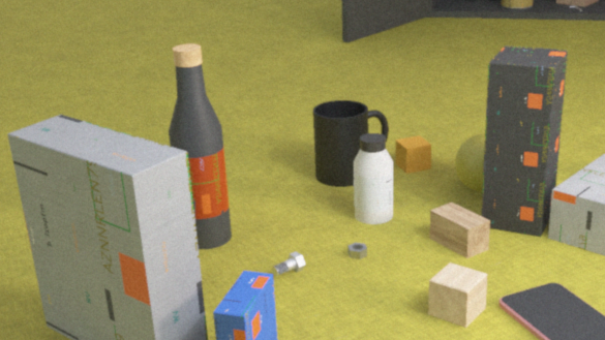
Question: Q: distance between the cube seen at x=457, y=295 and the phone seen at x=571, y=327?
Answer: 10.8 cm.

Question: From the camera, how far is the cube seen at x=457, y=295?
Answer: 83.1 cm.

Question: Can you tell how much farther the camera is from the nut seen at x=357, y=250 than from the phone seen at x=571, y=327?
Answer: 14.9 cm.

Question: Does the spot at pixel x=389, y=6 sit beyond the 79 cm mark from the camera?
Answer: Yes.

Question: The spot at pixel x=389, y=6 from the spot at pixel x=515, y=204, distance?
Answer: 92.2 cm.

Question: If you measured from the camera, would the spot at pixel x=515, y=204 or the box seen at x=246, y=334 be closer?
Answer: The box seen at x=246, y=334.

